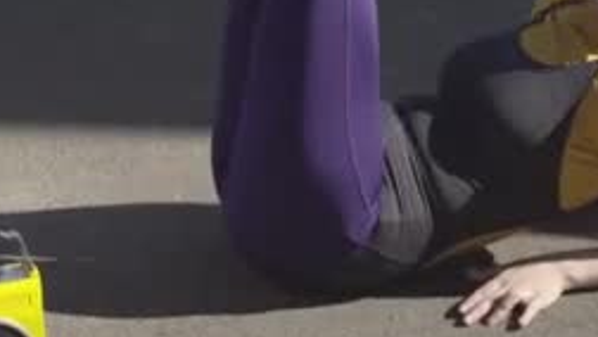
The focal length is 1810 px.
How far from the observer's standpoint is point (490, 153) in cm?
335

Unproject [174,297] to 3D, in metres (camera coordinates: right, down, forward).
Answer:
(-0.24, 0.25, 3.52)

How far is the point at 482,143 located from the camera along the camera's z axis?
337 cm

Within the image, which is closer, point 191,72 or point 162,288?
point 162,288

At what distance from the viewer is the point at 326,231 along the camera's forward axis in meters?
3.27

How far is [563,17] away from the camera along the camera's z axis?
3.48 meters

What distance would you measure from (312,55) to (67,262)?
78cm

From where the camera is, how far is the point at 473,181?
337 centimetres

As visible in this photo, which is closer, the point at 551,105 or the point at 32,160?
the point at 551,105

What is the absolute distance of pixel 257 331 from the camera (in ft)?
11.1

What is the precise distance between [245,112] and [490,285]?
0.60m

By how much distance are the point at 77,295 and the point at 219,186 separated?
1.15 feet

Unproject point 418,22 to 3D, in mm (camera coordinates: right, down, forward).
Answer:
(308, -375, 4650)

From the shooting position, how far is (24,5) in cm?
472

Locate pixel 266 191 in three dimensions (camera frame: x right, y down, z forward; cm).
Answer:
(-6, 4, 325)

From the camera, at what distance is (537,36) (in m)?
3.45

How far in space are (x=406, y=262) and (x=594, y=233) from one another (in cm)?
56

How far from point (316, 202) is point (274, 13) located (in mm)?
348

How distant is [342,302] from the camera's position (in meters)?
3.48

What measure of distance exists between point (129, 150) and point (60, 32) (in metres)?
0.65

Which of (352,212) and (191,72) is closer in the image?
(352,212)
